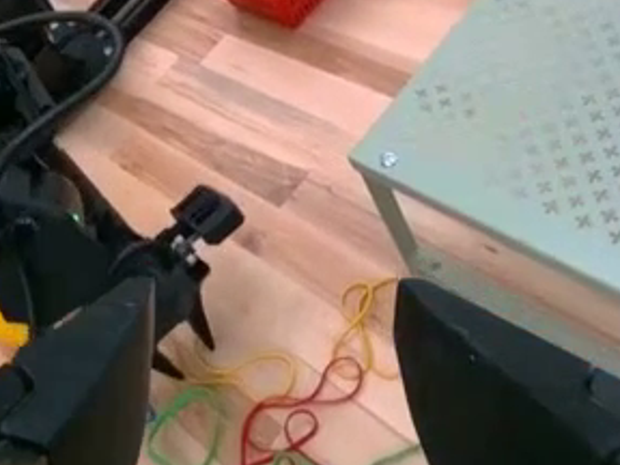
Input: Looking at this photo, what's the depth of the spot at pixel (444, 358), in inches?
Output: 3.6 inches.
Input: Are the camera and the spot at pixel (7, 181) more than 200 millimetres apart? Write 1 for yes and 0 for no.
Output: 1
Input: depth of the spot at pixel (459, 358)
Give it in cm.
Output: 8.8 centimetres.
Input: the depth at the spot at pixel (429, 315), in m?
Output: 0.095 metres.
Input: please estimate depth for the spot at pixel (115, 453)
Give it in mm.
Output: 83 millimetres.
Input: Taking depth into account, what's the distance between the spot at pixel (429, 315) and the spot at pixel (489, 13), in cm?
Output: 36.8 centimetres.
